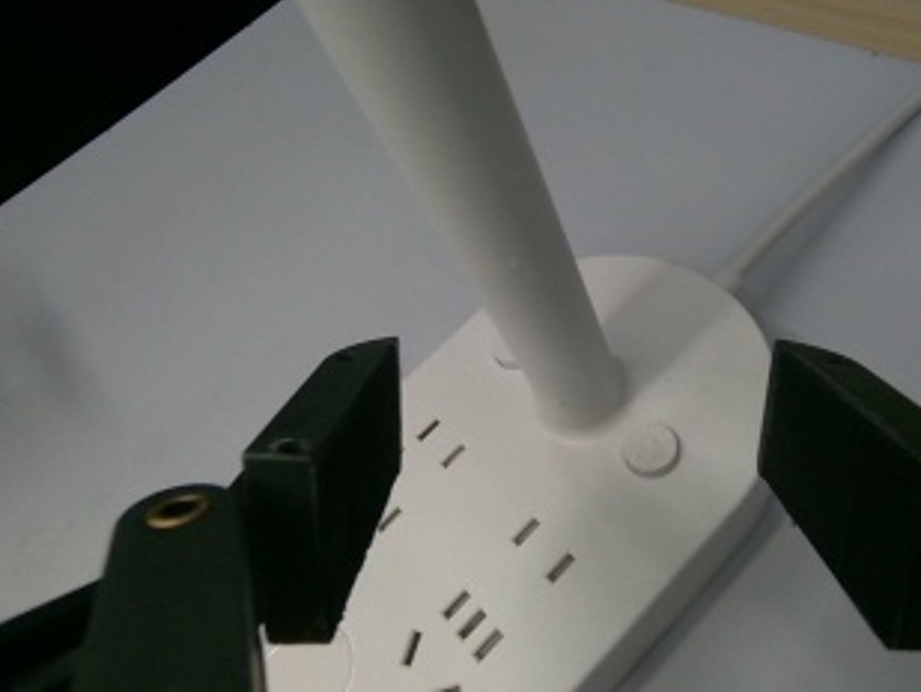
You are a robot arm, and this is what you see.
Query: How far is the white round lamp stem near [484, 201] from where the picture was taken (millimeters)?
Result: around 109 mm
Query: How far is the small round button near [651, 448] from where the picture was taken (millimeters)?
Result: around 163 mm
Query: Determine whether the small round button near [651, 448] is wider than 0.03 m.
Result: no
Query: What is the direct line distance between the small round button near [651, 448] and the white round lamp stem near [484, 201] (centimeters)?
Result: around 8.5 cm
